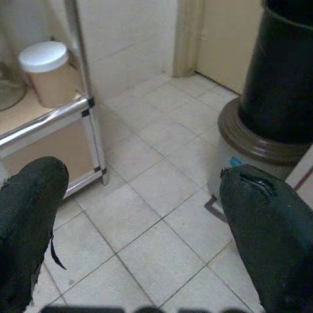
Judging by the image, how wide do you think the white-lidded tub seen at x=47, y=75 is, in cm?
10.2 cm.
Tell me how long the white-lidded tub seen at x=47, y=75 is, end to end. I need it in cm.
15.6 cm.
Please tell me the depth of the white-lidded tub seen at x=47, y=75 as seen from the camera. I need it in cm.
60.8 cm.
